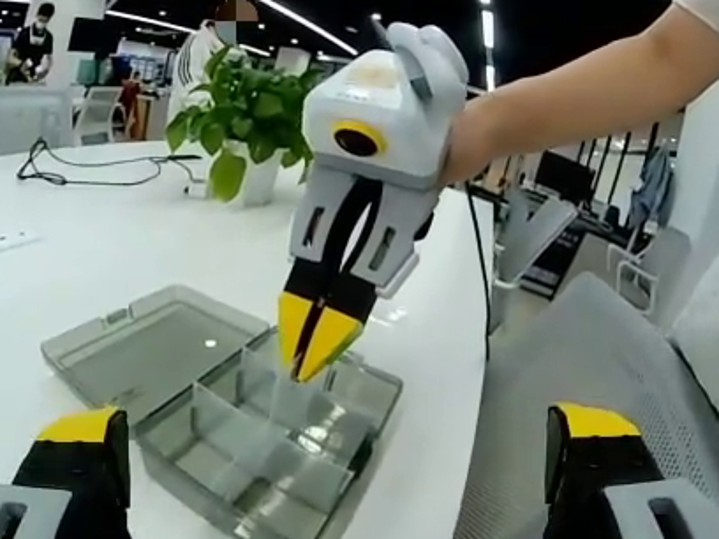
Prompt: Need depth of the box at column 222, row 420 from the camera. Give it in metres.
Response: 0.206 metres.

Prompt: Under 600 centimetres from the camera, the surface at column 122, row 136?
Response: Yes.

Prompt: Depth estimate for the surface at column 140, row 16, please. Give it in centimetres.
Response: 384.9 centimetres.

